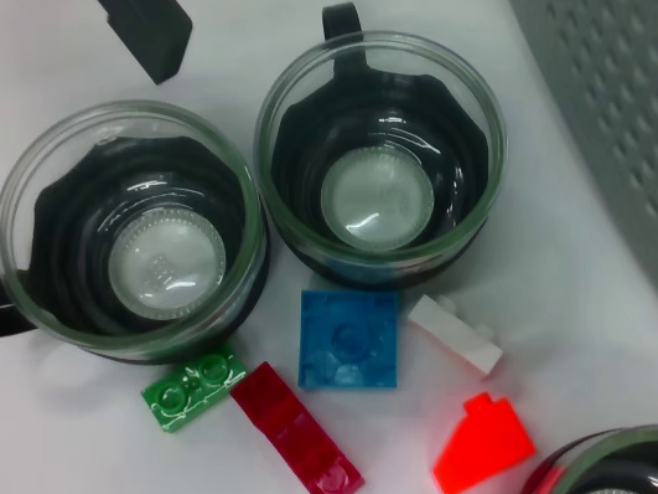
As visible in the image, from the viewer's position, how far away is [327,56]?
23.9 cm

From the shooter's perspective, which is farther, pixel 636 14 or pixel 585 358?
pixel 585 358

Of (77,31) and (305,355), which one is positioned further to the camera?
(77,31)

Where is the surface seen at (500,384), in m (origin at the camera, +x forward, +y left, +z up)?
(0.249, -0.057, -0.046)

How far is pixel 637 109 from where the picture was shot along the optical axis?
206 mm

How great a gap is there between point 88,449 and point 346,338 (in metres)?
0.090

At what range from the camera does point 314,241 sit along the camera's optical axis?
224 millimetres

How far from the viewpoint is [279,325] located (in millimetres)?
257

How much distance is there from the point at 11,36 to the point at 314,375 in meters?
0.174

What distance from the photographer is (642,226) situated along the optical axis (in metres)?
0.235

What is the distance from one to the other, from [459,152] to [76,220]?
126 millimetres

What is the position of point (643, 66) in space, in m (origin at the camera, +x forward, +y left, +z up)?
(0.195, -0.082, 0.047)

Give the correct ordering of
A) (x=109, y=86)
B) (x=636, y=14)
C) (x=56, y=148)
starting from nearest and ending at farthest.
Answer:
1. (x=636, y=14)
2. (x=56, y=148)
3. (x=109, y=86)

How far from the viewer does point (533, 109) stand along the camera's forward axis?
0.898ft

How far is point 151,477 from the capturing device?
0.244 m

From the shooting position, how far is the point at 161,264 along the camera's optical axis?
0.868 ft

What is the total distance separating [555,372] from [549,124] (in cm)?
8.9

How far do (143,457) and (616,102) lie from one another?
18.3cm

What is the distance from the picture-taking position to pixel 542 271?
259mm

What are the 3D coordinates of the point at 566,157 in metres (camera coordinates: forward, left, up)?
(0.268, -0.086, 0.032)

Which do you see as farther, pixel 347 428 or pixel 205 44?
pixel 205 44

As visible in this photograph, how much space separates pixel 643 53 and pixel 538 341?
10.2 centimetres

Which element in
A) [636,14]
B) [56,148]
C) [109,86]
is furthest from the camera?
[109,86]
